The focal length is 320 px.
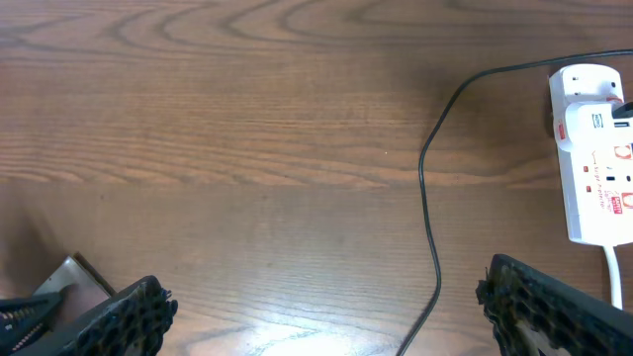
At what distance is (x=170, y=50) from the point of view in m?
0.499

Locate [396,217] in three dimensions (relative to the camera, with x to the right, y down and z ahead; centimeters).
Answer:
(10.3, 5.0, 39.9)

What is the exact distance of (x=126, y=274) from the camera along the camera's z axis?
0.442 m

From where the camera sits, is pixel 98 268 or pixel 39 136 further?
pixel 39 136

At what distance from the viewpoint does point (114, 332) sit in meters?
0.070

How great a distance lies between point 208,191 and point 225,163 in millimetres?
45

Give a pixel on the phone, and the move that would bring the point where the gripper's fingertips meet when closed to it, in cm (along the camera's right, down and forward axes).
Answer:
[75,272], offset (-33.3, 10.0, 35.1)

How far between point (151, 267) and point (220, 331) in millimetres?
130

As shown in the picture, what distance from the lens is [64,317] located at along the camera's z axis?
43.8 cm

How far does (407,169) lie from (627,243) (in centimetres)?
24.9

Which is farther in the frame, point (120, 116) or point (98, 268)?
point (120, 116)

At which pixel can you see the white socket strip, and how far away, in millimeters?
(593, 148), 335 millimeters

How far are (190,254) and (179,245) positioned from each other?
21mm

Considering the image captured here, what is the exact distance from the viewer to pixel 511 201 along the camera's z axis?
0.380m

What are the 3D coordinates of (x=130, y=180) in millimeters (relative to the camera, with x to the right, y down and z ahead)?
(-269, 6, 468)

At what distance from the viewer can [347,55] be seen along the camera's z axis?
44.9 cm

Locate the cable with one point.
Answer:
[425, 198]

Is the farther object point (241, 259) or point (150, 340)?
point (241, 259)

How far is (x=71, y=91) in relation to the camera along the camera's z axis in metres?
0.516

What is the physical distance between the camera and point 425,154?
15.99 inches
